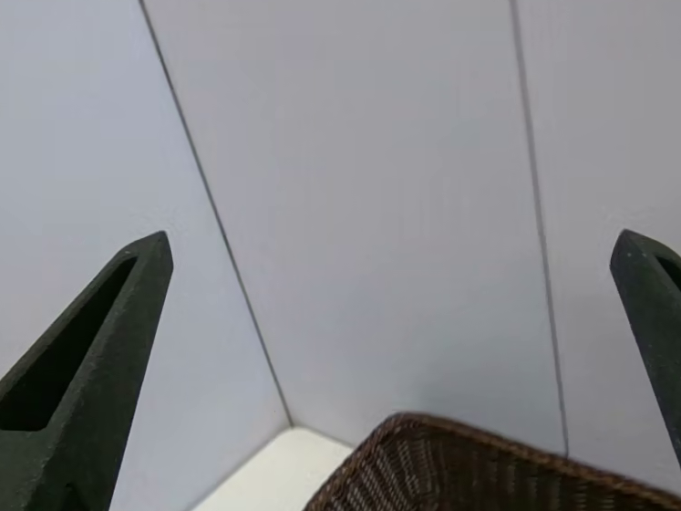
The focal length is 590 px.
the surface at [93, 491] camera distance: 0.080 m.
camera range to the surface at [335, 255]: 0.597 m.
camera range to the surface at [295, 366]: 0.745 m.
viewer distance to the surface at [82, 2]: 0.578 m.
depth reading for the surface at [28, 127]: 0.553 m.
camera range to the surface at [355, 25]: 0.456 m.
